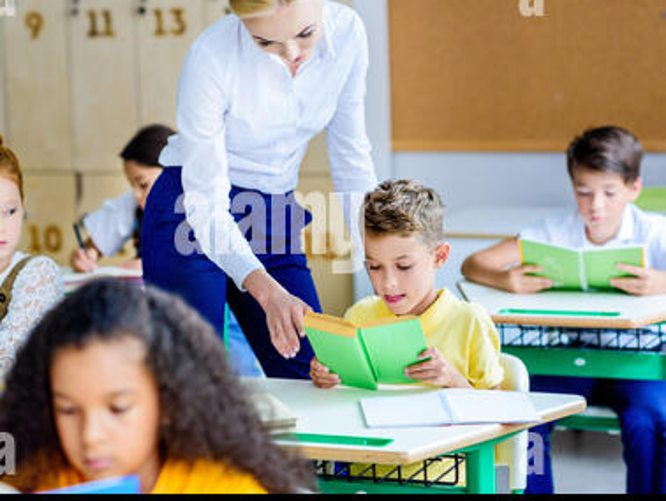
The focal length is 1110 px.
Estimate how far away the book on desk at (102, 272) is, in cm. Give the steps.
Edge pixels: (62, 283), (141, 269)
Physical span ≈ 27.7 cm
Span in the image = sqrt((141 - 62)^2 + (283 - 269)^2) = 80 px
Distance = focal length * physical span / span in the image = 1110 * 27.7 / 80 = 384.3 cm
